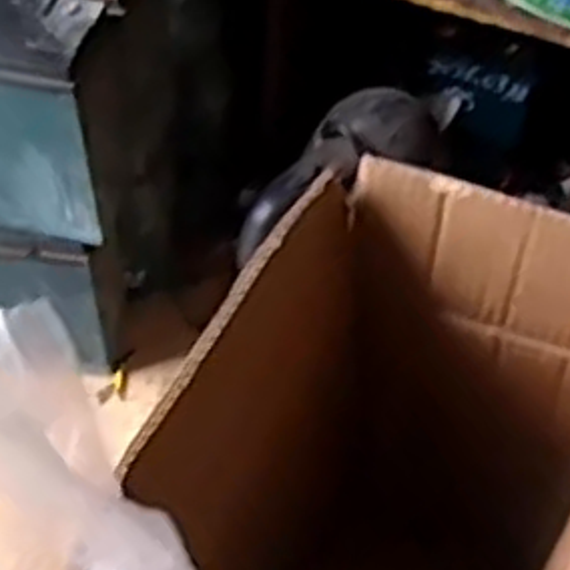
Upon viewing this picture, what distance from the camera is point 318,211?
621mm

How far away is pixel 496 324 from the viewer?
656 millimetres

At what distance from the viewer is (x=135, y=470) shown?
515 millimetres

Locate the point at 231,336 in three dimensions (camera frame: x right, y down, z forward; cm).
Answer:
(-2.6, 2.5, 57.9)

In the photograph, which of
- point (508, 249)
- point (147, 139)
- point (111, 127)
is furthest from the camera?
point (147, 139)

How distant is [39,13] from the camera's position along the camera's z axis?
0.810 meters

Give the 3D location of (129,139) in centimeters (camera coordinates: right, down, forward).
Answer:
(-11.6, -10.8, 89.9)

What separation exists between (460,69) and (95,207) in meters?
0.353

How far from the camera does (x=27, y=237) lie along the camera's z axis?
2.964ft

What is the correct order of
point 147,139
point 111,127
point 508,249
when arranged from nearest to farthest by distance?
point 508,249 → point 111,127 → point 147,139

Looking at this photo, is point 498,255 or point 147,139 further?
point 147,139

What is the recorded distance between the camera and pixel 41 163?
2.777 feet

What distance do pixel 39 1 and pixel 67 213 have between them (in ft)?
0.499

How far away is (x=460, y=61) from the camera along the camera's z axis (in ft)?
3.395

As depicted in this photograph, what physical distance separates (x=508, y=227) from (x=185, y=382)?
184 mm

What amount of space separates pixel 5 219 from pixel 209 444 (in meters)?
0.404

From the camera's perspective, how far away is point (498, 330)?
659mm

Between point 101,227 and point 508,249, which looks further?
point 101,227

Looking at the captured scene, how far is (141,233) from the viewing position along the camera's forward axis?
106.9 centimetres

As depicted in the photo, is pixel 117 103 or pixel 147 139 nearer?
pixel 117 103

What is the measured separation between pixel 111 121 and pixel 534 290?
0.356 meters

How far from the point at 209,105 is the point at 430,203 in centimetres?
48.1

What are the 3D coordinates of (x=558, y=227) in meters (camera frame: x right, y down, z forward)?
(0.135, -0.028, 0.601)
